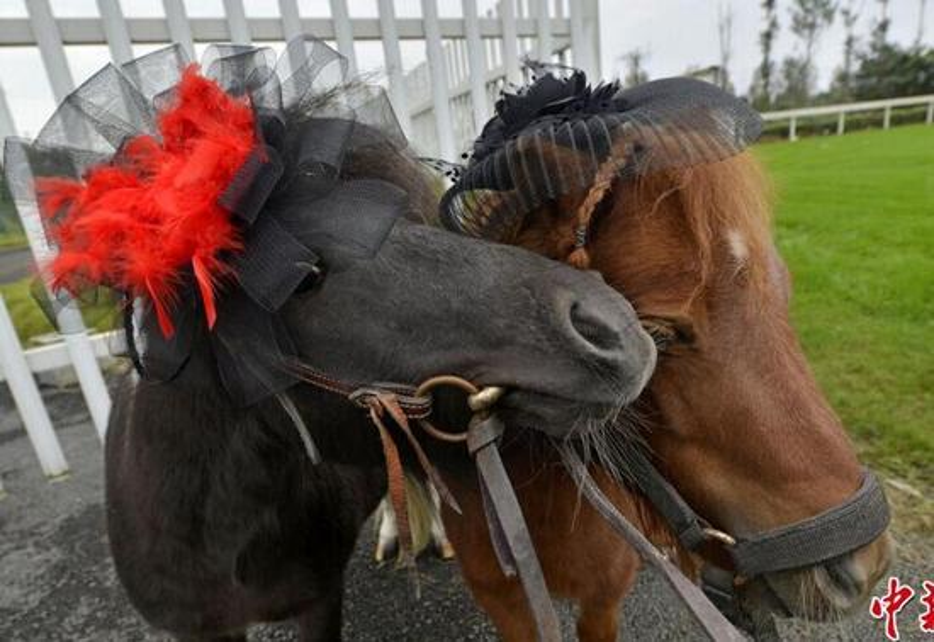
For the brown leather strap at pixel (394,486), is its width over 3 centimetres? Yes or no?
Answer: No.
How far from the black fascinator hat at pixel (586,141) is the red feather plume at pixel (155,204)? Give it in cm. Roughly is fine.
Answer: 37
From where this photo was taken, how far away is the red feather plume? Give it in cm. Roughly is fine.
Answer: 62
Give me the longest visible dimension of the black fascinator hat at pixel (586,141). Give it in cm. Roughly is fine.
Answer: 28
